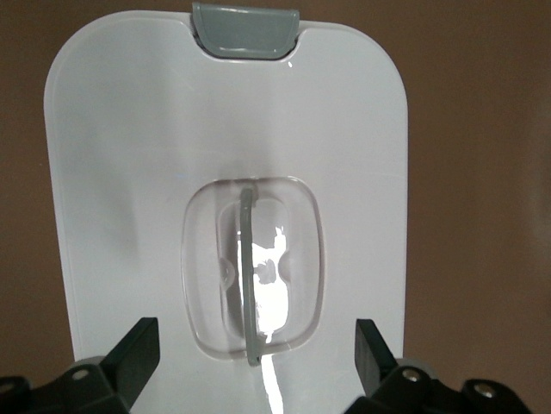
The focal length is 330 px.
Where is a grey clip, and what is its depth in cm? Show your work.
Pixel: (232, 32)
Endpoints: (195, 29), (295, 37)
Size in pixels = sqrt((295 - 195)^2 + (37 - 29)^2) = 100 px
Actual size: about 6.1 cm
Distance from the camera = focal length * actual size / size in pixels = 330 * 6.1 / 100 = 20.1 cm
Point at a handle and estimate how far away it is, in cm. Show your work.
Pixel: (247, 193)
Endpoints: (245, 186), (253, 365)
Size in pixels = sqrt((253 - 245)^2 + (365 - 186)^2) = 179 px
Actual size: about 12.8 cm
Distance from the camera = focal length * actual size / size in pixels = 330 * 12.8 / 179 = 23.6 cm
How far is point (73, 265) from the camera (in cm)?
20.1
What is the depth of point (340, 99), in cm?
22.4
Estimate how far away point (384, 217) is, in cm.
24.6
